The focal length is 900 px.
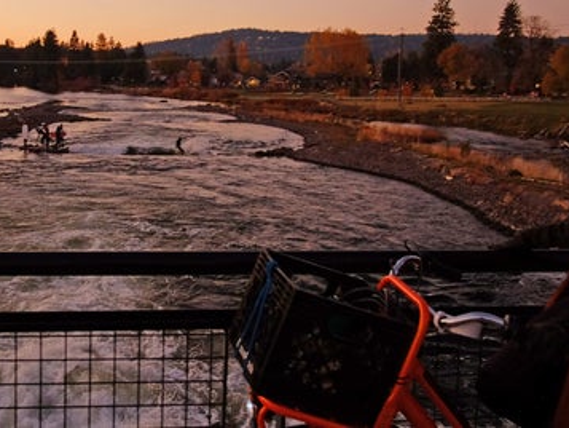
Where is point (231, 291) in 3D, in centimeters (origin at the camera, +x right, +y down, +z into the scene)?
(-80, 118, 1376)

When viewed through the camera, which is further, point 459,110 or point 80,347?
point 459,110

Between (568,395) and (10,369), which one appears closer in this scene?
(568,395)

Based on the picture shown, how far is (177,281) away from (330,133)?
1494 inches

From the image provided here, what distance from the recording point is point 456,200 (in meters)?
26.6

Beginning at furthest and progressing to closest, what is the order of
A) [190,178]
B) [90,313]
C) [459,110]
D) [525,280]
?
[459,110]
[190,178]
[525,280]
[90,313]

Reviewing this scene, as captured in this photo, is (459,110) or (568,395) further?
(459,110)

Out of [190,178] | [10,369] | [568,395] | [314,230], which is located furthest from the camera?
[190,178]

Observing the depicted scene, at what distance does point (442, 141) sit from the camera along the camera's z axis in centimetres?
4397

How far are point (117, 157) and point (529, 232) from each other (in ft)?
111

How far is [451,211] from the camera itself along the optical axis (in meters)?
24.9

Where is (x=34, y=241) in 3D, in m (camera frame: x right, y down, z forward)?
(-4.89, 0.55, 17.36)

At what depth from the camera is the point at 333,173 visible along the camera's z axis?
1312 inches

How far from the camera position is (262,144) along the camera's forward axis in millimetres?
45339

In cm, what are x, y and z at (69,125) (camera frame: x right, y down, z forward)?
(-1382, -570, 5729)

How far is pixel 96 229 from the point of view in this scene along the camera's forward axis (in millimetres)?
19081

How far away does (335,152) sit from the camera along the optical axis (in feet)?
130

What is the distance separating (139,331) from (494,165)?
1172 inches

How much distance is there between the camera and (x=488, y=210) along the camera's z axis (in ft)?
80.3

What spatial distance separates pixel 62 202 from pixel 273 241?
23.1ft

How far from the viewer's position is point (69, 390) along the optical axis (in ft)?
24.5

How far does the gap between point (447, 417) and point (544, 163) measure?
31022mm

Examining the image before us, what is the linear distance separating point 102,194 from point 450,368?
17.8 m
